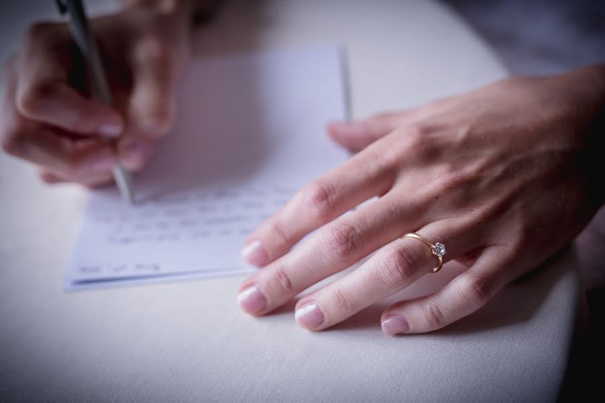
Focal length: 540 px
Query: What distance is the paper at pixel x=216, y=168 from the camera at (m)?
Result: About 0.278 metres.
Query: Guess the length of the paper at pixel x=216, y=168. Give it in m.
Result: About 0.183 metres.
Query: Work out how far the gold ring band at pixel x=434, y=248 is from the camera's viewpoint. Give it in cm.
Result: About 21.5 centimetres.
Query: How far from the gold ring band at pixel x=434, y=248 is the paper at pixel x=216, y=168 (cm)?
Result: About 12.0 centimetres.
